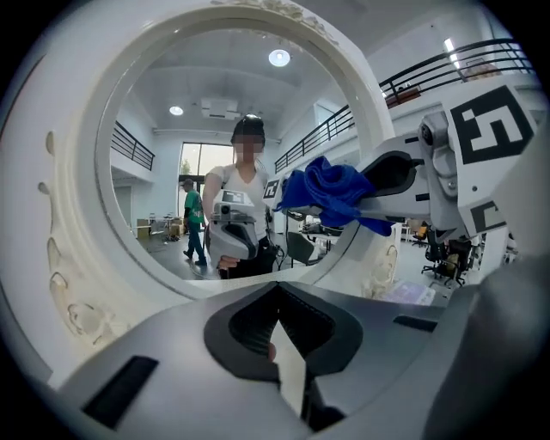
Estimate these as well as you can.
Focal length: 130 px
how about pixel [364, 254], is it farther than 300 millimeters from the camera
No
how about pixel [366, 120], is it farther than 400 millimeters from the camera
No
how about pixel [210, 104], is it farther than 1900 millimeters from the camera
Yes
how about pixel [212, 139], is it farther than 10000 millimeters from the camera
No
